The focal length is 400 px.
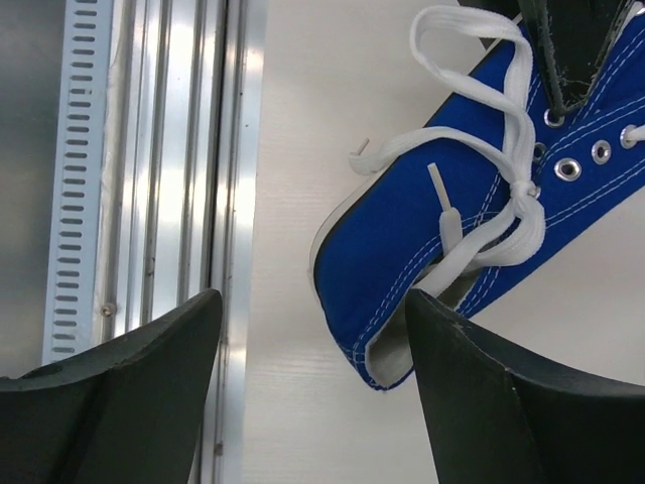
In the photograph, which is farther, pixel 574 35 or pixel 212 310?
pixel 574 35

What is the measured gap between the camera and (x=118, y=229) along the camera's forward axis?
12.89 inches

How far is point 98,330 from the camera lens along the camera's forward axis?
323 mm

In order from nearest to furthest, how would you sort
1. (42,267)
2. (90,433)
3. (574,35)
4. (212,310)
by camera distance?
(90,433)
(212,310)
(574,35)
(42,267)

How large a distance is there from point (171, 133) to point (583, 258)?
36.6 centimetres

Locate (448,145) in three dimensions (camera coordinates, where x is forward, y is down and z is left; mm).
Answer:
(161, -41, -52)

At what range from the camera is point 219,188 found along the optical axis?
0.337 m

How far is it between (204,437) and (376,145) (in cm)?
28.6

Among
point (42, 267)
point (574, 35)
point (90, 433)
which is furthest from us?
point (42, 267)

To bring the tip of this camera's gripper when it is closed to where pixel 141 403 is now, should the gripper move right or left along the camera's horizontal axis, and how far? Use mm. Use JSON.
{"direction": "left", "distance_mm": 33}

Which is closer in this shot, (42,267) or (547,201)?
(547,201)

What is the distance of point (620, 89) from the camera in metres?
0.162

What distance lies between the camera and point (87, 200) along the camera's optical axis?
0.326m

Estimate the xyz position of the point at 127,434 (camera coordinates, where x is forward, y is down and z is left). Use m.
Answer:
(0.073, 0.035, 0.037)

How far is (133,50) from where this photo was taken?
0.329m

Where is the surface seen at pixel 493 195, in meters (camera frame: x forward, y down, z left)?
(0.161, -0.021, -0.070)

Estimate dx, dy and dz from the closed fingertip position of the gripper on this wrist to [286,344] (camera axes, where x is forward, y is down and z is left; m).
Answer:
(0.182, 0.063, 0.026)

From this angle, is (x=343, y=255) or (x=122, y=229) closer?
(x=343, y=255)

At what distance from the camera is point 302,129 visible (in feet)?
1.097

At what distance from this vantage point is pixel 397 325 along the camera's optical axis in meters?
0.164

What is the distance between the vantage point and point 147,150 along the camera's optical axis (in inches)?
12.97

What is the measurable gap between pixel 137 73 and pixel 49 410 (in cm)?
34.5

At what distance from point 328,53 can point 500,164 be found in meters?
0.231

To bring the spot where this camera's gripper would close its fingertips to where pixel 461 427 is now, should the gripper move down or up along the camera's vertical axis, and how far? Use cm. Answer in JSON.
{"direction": "down", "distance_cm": 2.1}

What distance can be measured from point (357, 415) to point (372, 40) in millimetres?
319

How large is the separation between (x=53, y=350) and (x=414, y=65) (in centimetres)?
38.6

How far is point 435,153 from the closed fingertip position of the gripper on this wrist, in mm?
77
